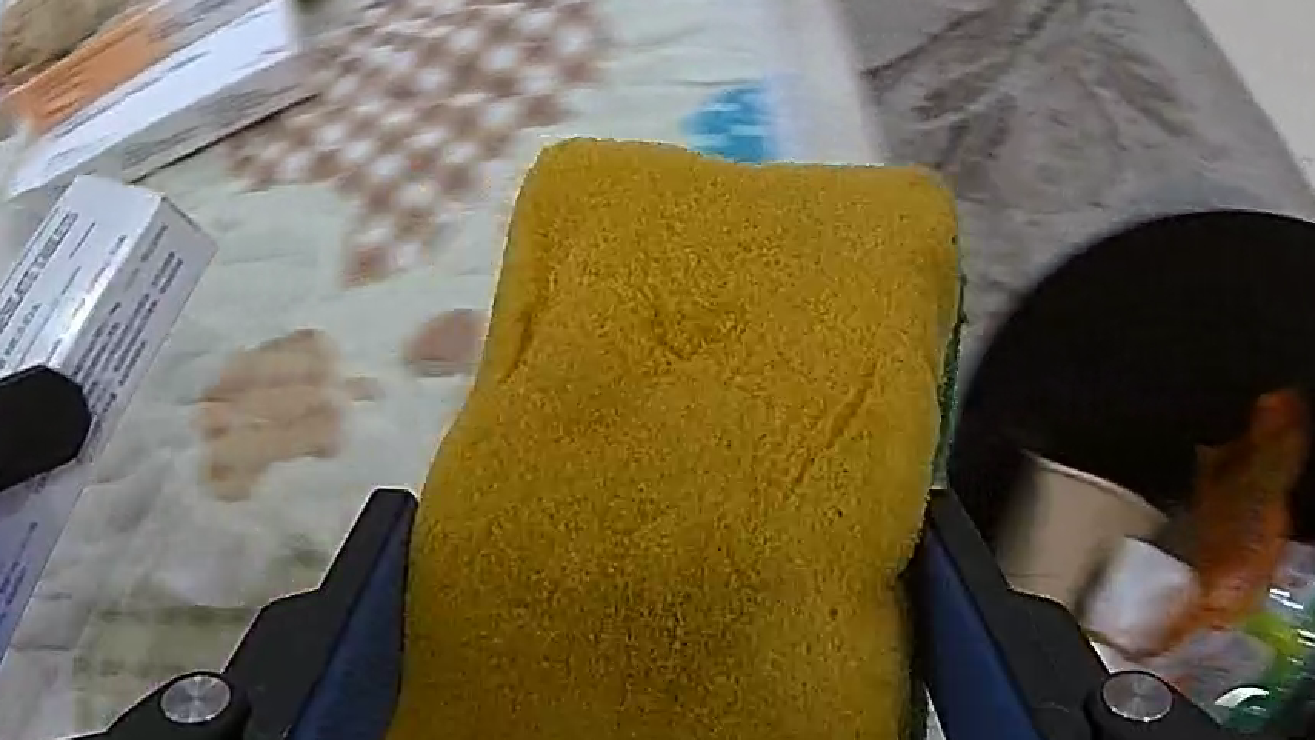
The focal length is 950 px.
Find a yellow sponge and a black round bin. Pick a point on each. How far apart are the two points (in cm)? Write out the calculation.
Yellow sponge: pixel (659, 716), depth ≈ 9.3 cm
Black round bin: pixel (1146, 348), depth ≈ 30.4 cm
Difference in the image plane ≈ 17.8 cm
Depth difference = 30.4 − 9.3 = 21.1 cm
Straight-line distance = √(difference in the image plane² + depth difference²) = √(17.8² + 21.1²) = 27.6 cm
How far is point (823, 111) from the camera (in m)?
0.25
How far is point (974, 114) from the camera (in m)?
0.91
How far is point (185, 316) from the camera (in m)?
0.26
